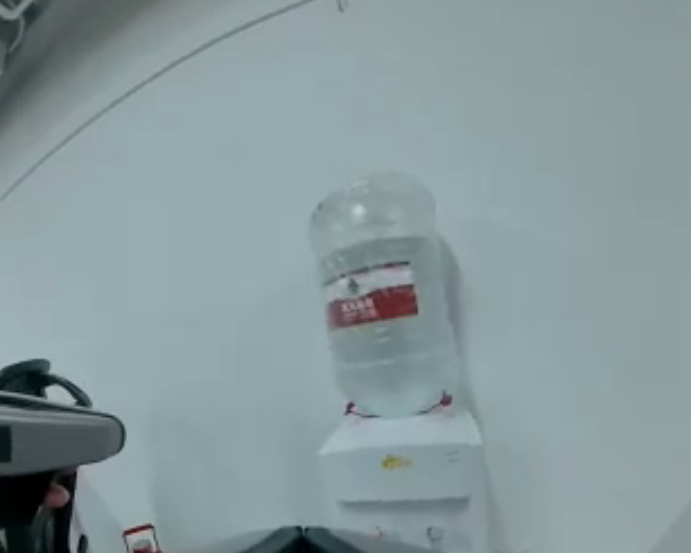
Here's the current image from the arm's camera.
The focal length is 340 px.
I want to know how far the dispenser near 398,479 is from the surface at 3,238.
210.9 cm
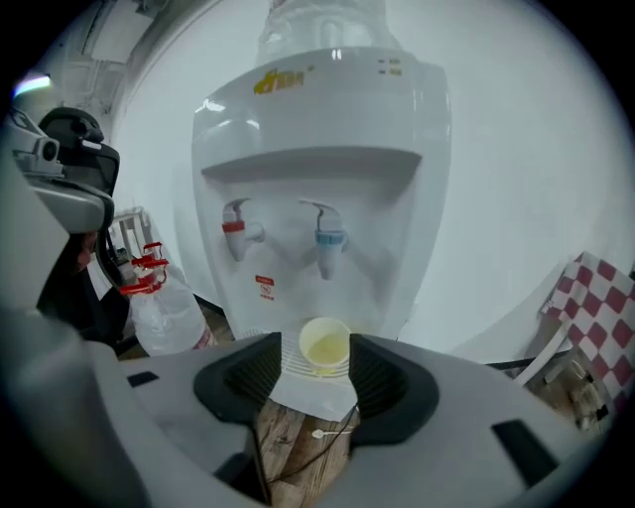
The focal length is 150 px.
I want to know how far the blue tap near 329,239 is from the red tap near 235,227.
10.1 cm
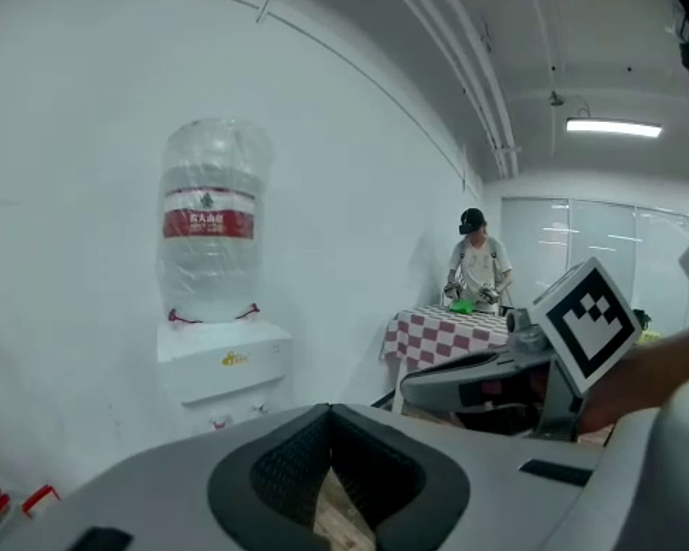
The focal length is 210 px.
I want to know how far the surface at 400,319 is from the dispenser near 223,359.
106.9 cm
